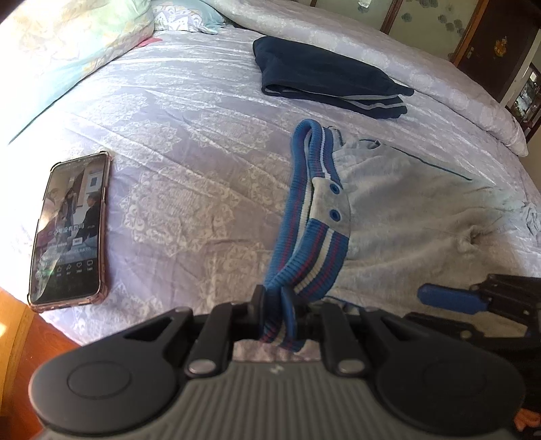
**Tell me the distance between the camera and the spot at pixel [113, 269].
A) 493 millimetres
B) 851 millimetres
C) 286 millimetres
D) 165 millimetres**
D

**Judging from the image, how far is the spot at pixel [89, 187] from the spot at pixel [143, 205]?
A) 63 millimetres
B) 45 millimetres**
A

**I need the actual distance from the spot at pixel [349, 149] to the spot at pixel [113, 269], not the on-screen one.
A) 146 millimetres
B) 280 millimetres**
B

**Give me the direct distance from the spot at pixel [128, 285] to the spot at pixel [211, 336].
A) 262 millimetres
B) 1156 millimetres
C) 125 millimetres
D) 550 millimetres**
C

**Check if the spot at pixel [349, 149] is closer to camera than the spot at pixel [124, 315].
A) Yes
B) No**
B

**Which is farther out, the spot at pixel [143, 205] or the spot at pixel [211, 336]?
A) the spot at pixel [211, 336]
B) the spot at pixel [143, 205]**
B

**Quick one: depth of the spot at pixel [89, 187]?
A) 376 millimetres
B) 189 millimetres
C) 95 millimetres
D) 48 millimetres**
B

